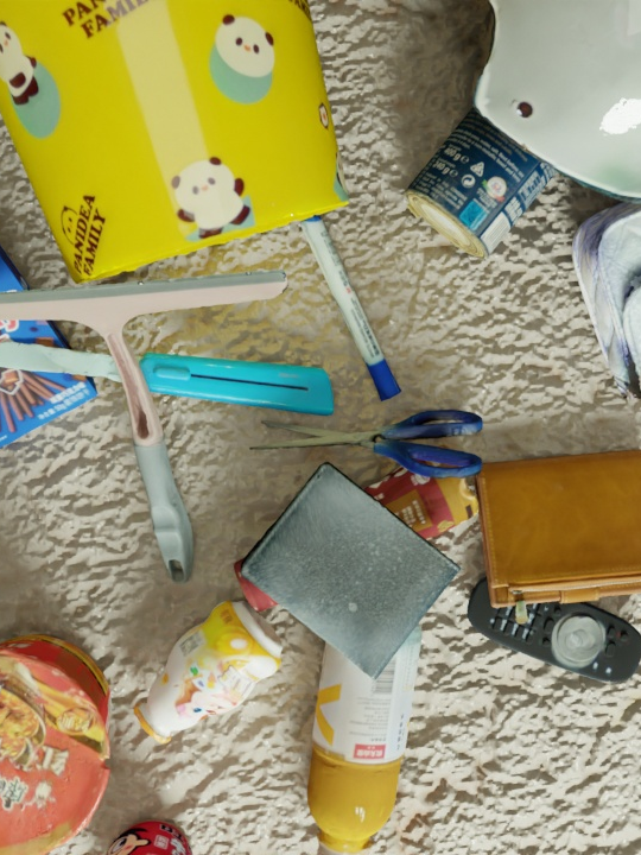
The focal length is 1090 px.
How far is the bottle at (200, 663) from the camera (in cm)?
77.1
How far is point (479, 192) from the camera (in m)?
0.72
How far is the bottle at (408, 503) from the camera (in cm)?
77.5
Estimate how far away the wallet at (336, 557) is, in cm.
73.5
